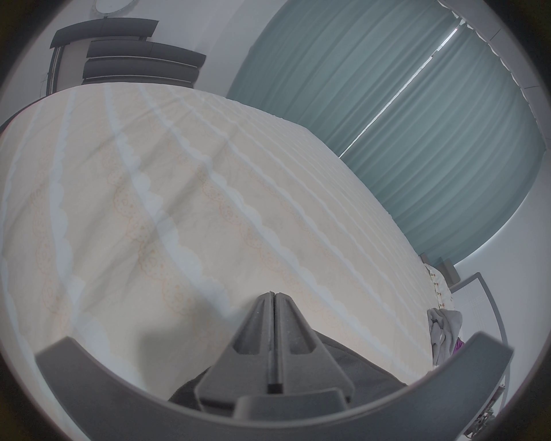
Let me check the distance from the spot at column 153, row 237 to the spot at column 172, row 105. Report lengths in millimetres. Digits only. 277
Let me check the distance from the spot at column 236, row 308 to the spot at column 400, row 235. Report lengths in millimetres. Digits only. 991
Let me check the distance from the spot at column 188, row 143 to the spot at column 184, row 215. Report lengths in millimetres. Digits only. 117
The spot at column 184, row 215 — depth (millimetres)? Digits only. 110
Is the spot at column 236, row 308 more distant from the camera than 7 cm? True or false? True
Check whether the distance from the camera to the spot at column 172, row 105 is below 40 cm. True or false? True
